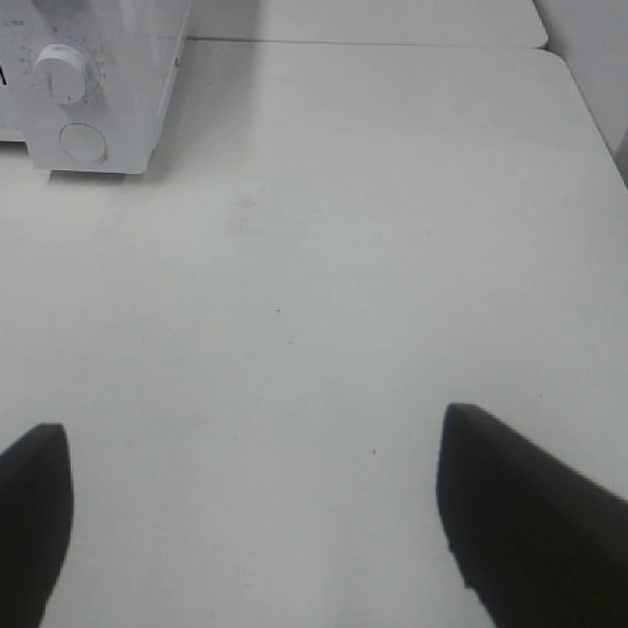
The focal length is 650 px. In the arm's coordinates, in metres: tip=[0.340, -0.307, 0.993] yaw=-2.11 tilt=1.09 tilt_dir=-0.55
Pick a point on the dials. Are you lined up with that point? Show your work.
Dials: pixel (63, 72)
Going straight down, the gripper lands: below the image
Gap right in the image ~ -0.110 m
Gap up in the image ~ 0.341 m
Image right, in the arm's axes = (cos(yaw), sin(yaw)) = (cos(-2.11), sin(-2.11)) = (-0.513, -0.858)
Image up, in the arm's axes = (-sin(yaw), cos(yaw)) = (0.858, -0.513)
Move = gap right * image right + gap up * image up = -0.110 * (-0.513, -0.858) + 0.341 * (0.858, -0.513) = (0.349, -0.081) m
Target = tip + move = (0.340, -0.307) + (0.349, -0.081) = (0.689, -0.388) m
Distance to move = sqrt(0.349**2 + (-0.081)**2) = 0.358 m
Lined up (within 0.02 m)? 0.358 >= 0.02, so no
